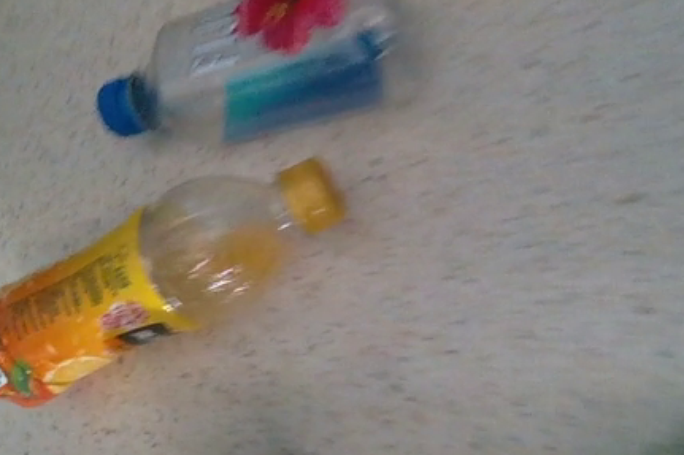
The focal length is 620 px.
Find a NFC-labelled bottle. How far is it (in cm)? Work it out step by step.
Pixel: (202, 251)
Edges: (121, 227), (180, 330)
Size in the image = sqrt((180 - 121)**2 + (330 - 227)**2) = 119 px
True size ~ 5.3 cm
Depth = focal length * true size / size in the image = 620 * 5.3 / 119 = 27.6 cm
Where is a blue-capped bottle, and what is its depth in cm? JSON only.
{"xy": [303, 51], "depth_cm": 25.8}
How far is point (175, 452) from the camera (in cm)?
31.3
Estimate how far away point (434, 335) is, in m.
0.267
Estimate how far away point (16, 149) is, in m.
0.409
